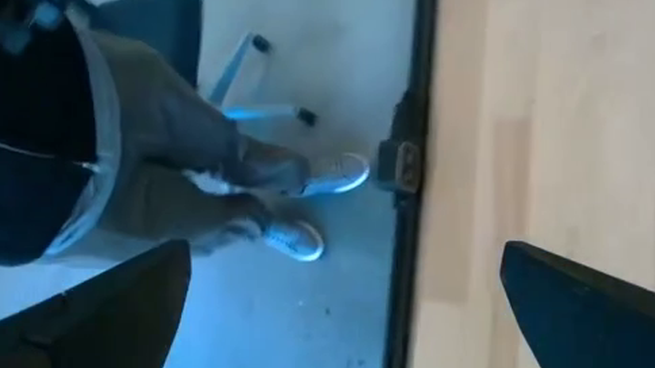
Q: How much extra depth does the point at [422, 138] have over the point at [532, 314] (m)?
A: Along the viewing axis, the point at [422, 138] lies beyond the point at [532, 314] by 0.366 m.
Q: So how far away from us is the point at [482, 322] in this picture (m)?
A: Measured from the camera, the point at [482, 322] is 0.409 m away.
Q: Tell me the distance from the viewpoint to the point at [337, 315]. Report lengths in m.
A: The z-distance from the camera to the point at [337, 315] is 0.544 m.
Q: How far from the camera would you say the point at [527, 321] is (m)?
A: The estimated depth of the point at [527, 321] from the camera is 0.098 m.
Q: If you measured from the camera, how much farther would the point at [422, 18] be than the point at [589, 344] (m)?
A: From the camera, the point at [422, 18] is more distant than the point at [589, 344] by 0.398 m.
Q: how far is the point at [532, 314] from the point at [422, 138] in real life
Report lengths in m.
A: In the real scene, the point at [422, 138] and the point at [532, 314] are separated by 0.377 m, point to point.
